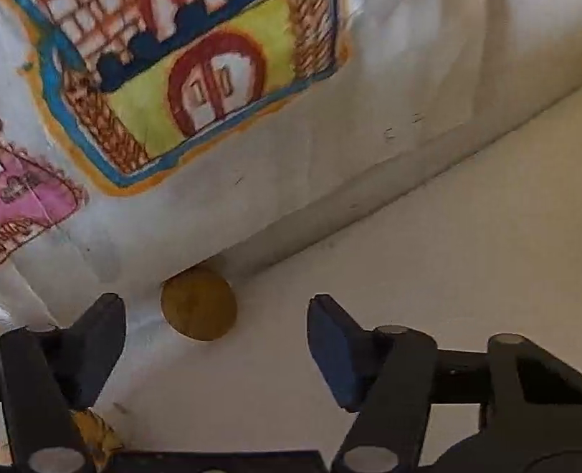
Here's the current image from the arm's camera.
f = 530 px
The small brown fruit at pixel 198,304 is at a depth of 18.8 cm.
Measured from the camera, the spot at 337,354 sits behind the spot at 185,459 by 4.6 cm.
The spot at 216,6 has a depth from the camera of 11.5 cm.
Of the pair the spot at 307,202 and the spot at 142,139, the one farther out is the spot at 307,202.
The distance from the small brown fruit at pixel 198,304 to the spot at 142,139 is 7.5 cm.
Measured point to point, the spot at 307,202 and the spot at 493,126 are 9.3 cm apart.
